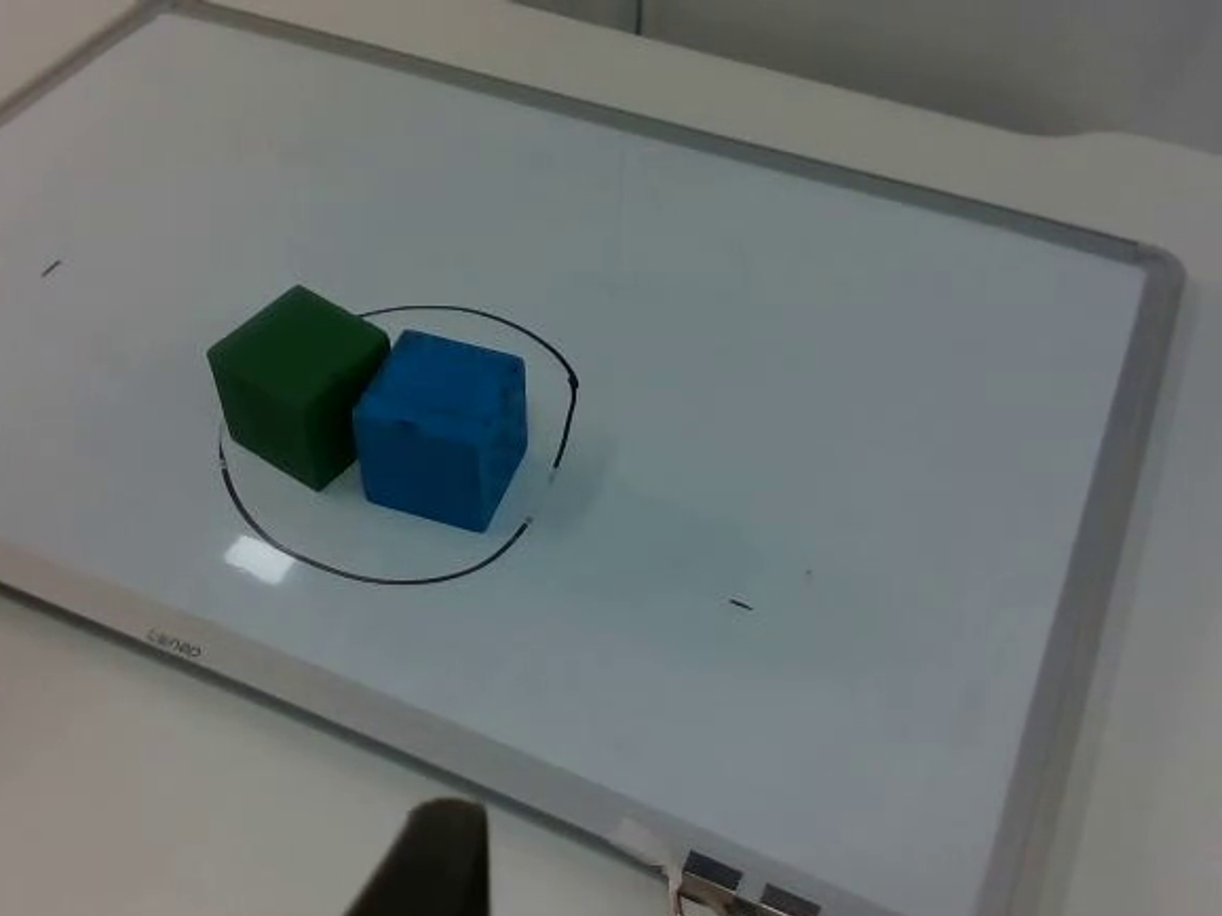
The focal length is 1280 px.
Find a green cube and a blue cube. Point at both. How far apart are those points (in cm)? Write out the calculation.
Green cube: pixel (296, 368), depth ≈ 48.0 cm
Blue cube: pixel (442, 416), depth ≈ 45.8 cm
Gap in the image plane ≈ 5.9 cm
Depth gap = 48.0 - 45.8 = 2.2 cm
Straight-line distance = √(gap in the image plane² + depth gap²) = √(5.9² + 2.2²) = 6.3 cm
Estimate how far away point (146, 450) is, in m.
0.521
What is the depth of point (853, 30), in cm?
72.5
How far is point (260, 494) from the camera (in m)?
0.504
